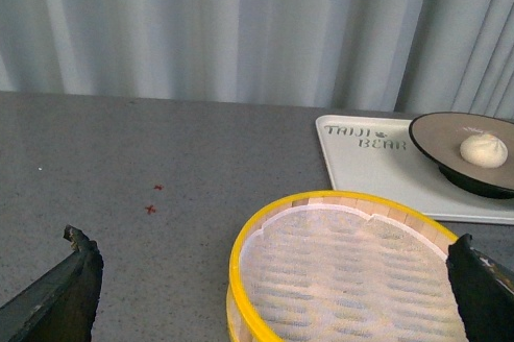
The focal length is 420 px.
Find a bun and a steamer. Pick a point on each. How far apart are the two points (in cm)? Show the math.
Bun: pixel (482, 148), depth: about 57.2 cm
Steamer: pixel (349, 298), depth: about 36.9 cm
Difference in the image plane: about 28.1 cm
Depth difference = 57.2 - 36.9 = 20.3 cm
Distance = sqrt(difference in the image plane^2 + depth difference^2) = sqrt(28.1^2 + 20.3^2) = 34.7 cm
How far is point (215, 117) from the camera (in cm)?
74.7
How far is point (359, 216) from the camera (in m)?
0.442
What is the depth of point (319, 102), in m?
0.783
